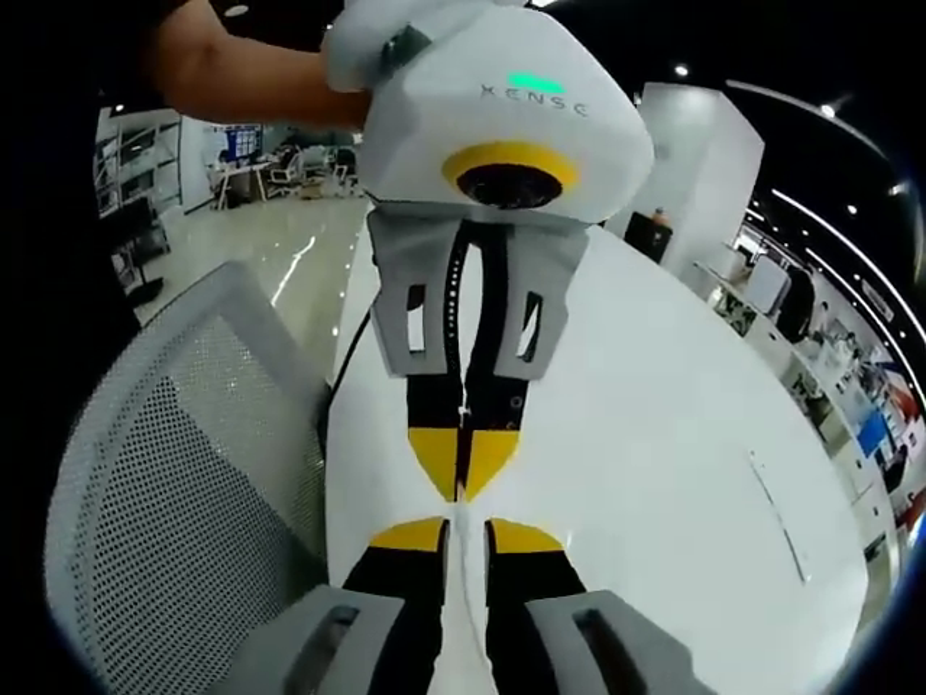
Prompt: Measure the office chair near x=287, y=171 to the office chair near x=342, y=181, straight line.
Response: 99.3 centimeters

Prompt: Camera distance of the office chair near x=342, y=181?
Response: 399.7 centimeters

